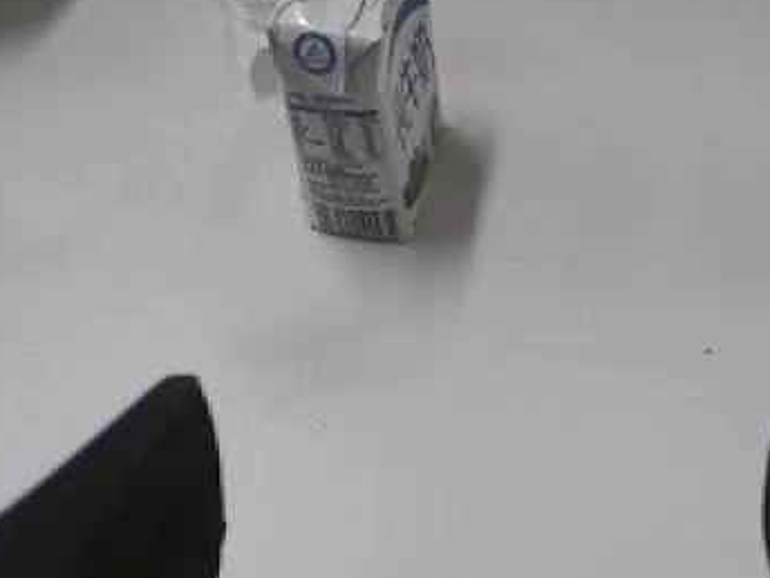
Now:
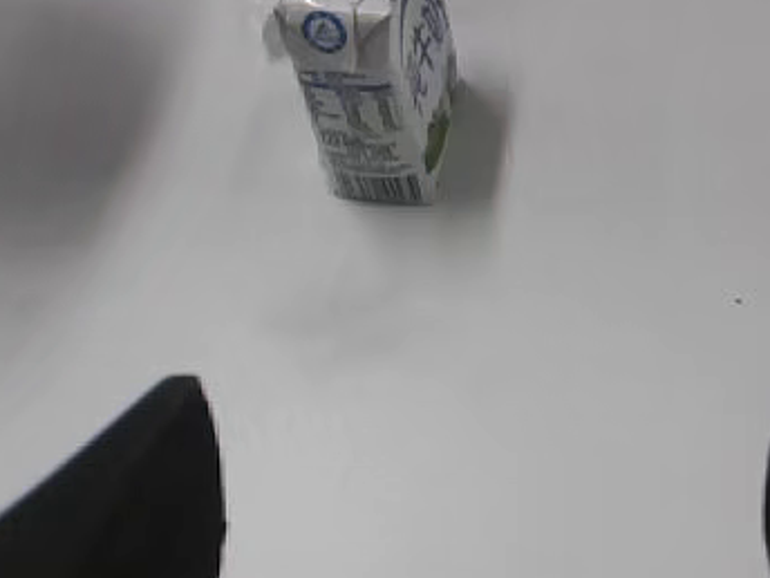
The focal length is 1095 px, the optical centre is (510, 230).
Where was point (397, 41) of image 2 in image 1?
[385, 69]
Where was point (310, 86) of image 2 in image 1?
[296, 110]
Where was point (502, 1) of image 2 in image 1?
[489, 51]
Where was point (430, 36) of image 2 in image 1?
[417, 73]
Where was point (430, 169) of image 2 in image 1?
[410, 205]
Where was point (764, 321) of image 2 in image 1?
[737, 368]
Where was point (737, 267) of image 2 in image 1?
[712, 314]
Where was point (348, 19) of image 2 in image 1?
[339, 41]
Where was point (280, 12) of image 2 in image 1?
[273, 31]
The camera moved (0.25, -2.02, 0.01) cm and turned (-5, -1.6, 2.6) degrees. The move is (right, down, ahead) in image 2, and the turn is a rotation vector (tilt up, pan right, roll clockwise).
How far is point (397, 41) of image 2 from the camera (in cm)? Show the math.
Match in image 1: (385, 69)
Lens distortion: small
Without the rotation = (385, 69) rotated by (5, 1.6, -2.6) degrees = (405, -24)
Parallax in y = -24 - 41 = -65 px
Pixels from centre = -24 - 230 = -254 px
Depth = (focal length * move down - pixels from centre * move ahead) / parallax = (1095 * (-2.02) - (-254) * 0.01) / (-65) = (-2211.9 - (-2.54)) / (-65) = -2209.36 / (-65) = 34.0 cm
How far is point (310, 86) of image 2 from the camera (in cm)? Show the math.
Match in image 1: (296, 110)
Lens distortion: small
Without the rotation = (296, 110) rotated by (5, 1.6, -2.6) degrees = (318, 22)
Parallax in y = 22 - 86 = -64 px
Pixels from centre = 22 - 230 = -208 px
Depth = (focal length * move down - pixels from centre * move ahead) / parallax = (1095 * (-2.02) - (-208) * 0.01) / (-64) = (-2211.9 - (-2.08)) / (-64) = -2209.82 / (-64) = 34.5 cm
